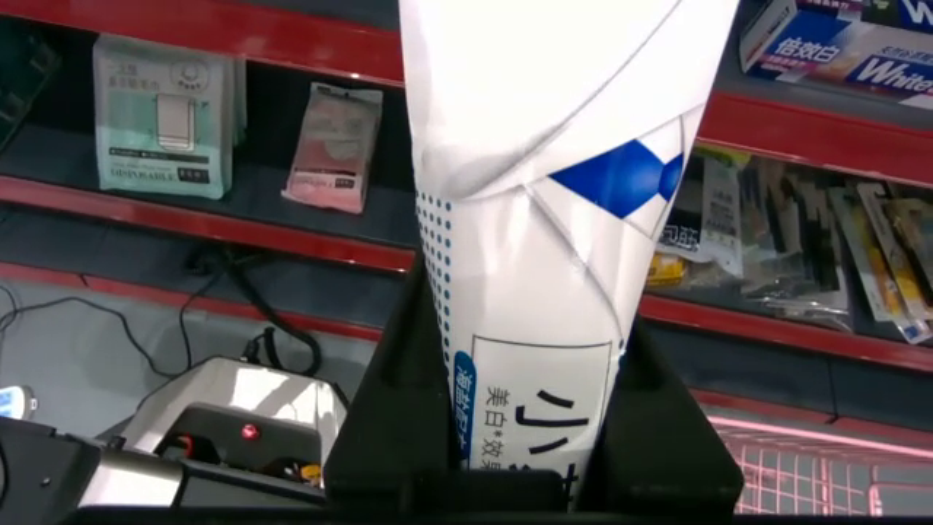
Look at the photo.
Sorting the image centre and the box at (850, 43) by x ascending, which comes first, the object or the centre? the centre
If the box at (850, 43) were shoved to the right across the picture, would it head toward the edge or the middle? the edge
